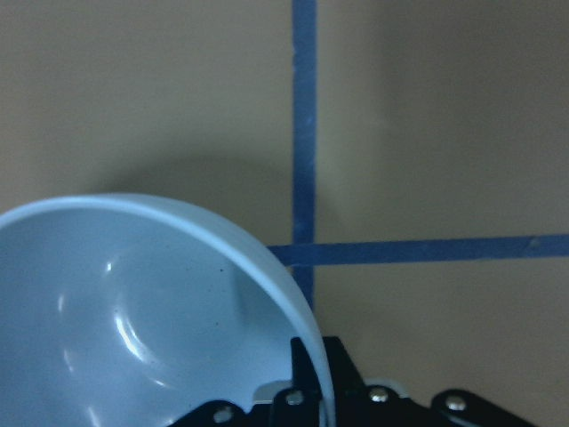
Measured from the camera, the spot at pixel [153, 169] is nineteen centimetres away.
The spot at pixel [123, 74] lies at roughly eighteen centimetres from the camera.
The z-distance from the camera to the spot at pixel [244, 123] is eighteen centimetres.
